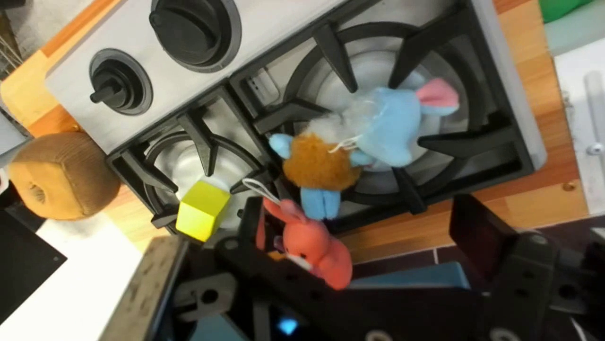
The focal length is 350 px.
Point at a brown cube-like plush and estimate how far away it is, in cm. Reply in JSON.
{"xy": [66, 175], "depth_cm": 26.2}
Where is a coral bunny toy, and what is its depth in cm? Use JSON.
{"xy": [309, 239], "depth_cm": 22.9}
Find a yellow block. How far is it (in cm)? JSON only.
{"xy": [203, 209], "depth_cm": 24.7}
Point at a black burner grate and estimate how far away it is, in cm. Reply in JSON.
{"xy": [401, 184], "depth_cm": 21.2}
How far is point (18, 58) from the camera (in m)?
0.906
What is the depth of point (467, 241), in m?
0.138
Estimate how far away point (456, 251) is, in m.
0.267
